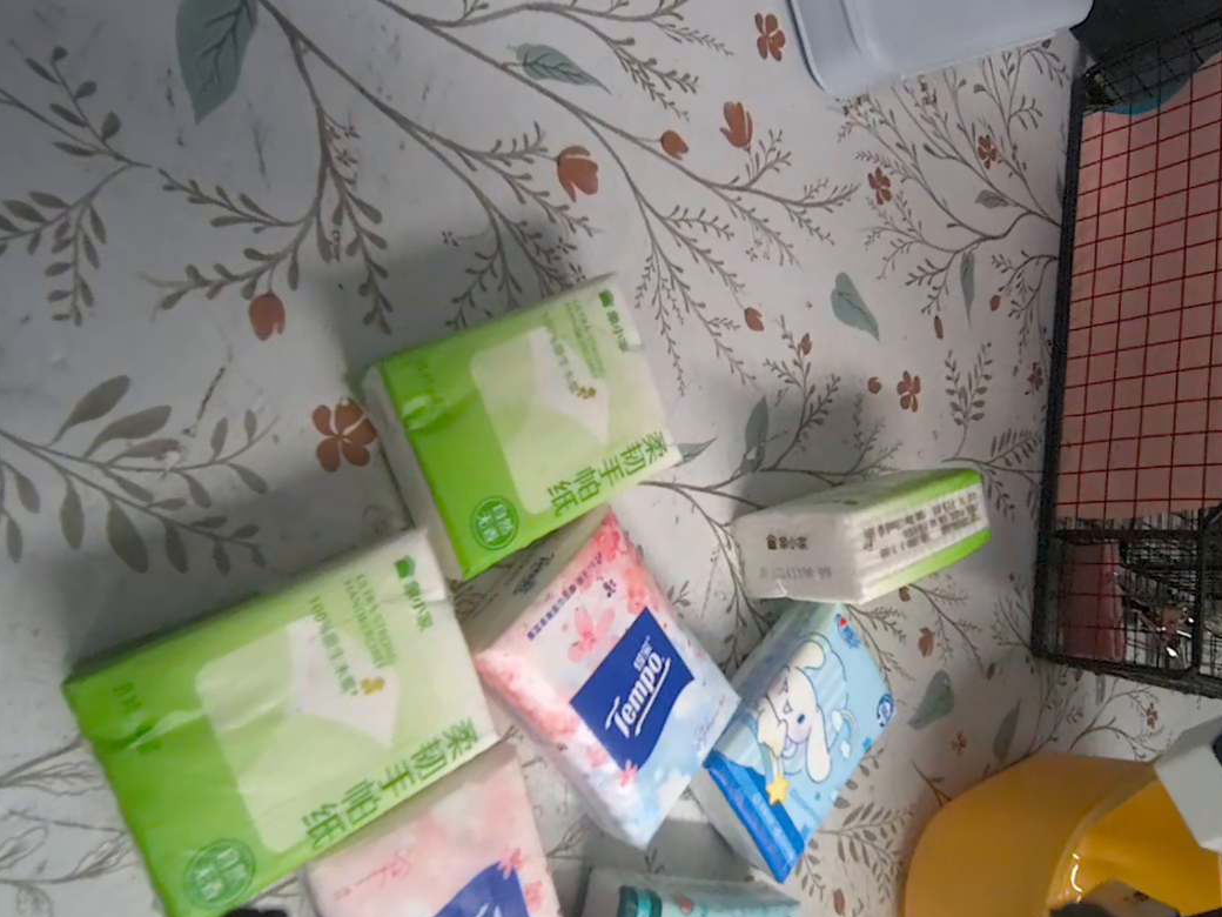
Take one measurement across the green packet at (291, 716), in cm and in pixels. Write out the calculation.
Real size: about 5.1 cm
Opposite edges: (241, 605), (347, 840)
Size in the image = sqrt((347 - 241)^2 + (840 - 605)^2) = 258 px
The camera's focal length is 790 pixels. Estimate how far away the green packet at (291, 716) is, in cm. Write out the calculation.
Distance = focal length * real size / size in the image = 790 * 5.1 / 258 = 15.6 cm
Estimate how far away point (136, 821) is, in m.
0.147
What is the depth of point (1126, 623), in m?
0.392
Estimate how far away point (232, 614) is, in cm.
15.7
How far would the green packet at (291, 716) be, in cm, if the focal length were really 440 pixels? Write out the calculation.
Distance = focal length * real size / size in the image = 440 * 5.1 / 258 = 8.7 cm
